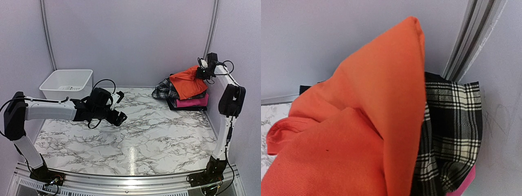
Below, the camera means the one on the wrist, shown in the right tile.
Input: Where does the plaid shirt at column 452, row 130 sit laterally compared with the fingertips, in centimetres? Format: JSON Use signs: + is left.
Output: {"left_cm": -9.2}
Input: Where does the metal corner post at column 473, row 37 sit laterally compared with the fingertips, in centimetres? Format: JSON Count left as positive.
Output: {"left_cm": -14.2}
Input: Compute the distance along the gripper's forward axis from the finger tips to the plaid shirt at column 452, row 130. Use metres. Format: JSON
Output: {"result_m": 0.082}
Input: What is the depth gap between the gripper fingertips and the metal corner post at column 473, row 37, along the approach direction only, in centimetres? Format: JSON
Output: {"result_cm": 15.2}
